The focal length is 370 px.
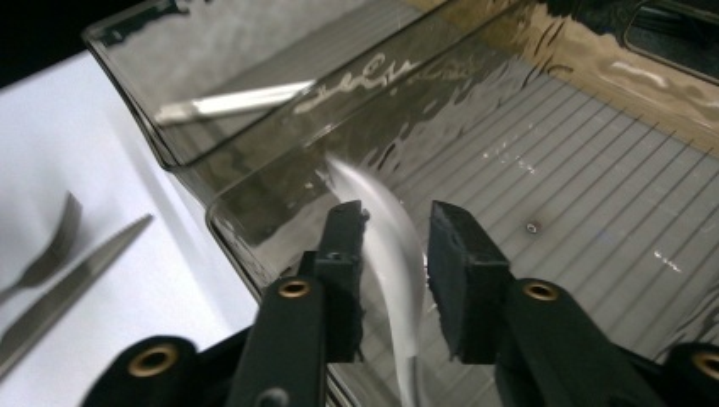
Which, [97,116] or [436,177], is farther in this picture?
[97,116]

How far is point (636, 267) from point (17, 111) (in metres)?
0.478

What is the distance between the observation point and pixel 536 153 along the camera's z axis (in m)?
0.229

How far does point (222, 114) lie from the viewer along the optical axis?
28.3 centimetres

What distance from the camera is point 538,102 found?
0.827ft

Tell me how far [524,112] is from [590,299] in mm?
129

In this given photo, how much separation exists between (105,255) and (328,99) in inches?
6.78

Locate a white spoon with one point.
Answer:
(392, 255)

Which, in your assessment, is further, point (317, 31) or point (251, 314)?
point (317, 31)

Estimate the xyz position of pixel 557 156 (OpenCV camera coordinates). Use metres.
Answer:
(0.122, -0.029, 0.226)

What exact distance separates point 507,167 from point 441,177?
0.041 meters

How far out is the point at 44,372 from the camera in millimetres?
196

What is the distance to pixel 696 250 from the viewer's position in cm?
18.3

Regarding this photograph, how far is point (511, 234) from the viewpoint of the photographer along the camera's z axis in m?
0.202

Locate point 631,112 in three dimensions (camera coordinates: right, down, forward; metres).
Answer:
(0.176, -0.059, 0.236)

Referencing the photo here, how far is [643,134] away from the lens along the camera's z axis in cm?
22.6

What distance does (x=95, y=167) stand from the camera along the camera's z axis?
0.905 ft
